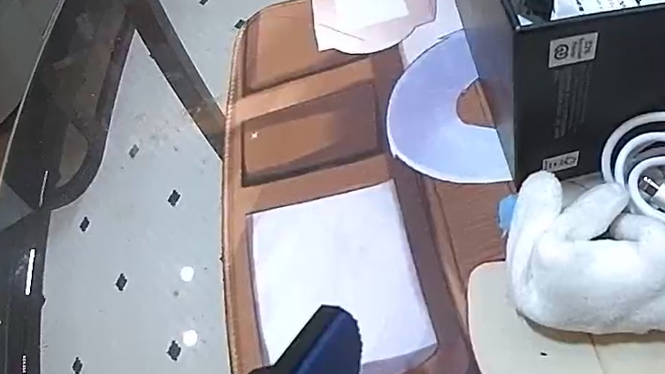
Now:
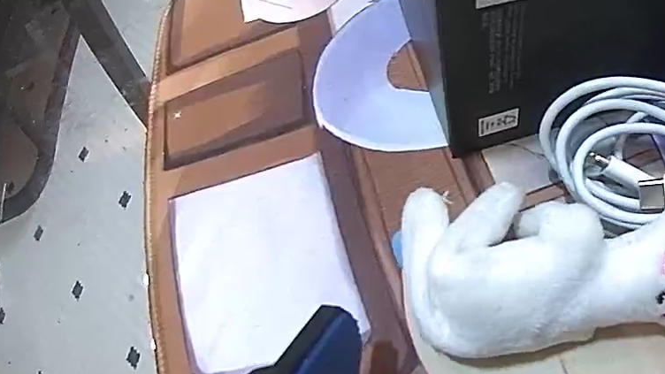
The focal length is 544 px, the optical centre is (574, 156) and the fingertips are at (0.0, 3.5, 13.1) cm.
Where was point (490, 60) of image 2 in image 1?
[558, 109]
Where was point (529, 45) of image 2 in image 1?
[593, 95]
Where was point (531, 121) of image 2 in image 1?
[591, 160]
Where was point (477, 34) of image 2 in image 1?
[548, 87]
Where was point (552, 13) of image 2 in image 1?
[615, 70]
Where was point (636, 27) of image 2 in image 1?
out of view
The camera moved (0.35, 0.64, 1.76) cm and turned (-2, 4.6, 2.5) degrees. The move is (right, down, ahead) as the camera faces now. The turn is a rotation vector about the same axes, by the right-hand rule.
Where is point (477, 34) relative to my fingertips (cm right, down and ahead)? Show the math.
Same point in image 1: (548, 87)
Lens distortion: too large to triangulate
Depth: about 12.7 cm
Right of the camera = (x - centre x) * depth / focal length = (477 - 574) * 12.7 / 544 = -2.3 cm
Down from the camera = (y - centre y) * depth / focal length = (34 - 156) * 12.7 / 544 = -2.8 cm
From the fingertips = (right, down, depth) - fingertips = (-2.3, -2.8, 12.7) - (0.0, 3.5, 13.1) = (-2.3, -6.3, -0.4) cm
Between the fingers? no
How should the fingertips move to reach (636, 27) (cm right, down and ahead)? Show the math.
Same point in image 1: out of view, so can't triangulate
Depth: about 15.1 cm
Right of the camera = (x - centre x) * depth / focal length = (636 - 574) * 15.1 / 544 = 1.7 cm
Down from the camera = (y - centre y) * depth / focal length = (27 - 156) * 15.1 / 544 = -3.6 cm
From the fingertips = (right, down, depth) - fingertips = (1.7, -3.6, 15.1) - (0.0, 3.5, 13.1) = (1.7, -7.1, 2.0) cm
Between the fingers? no
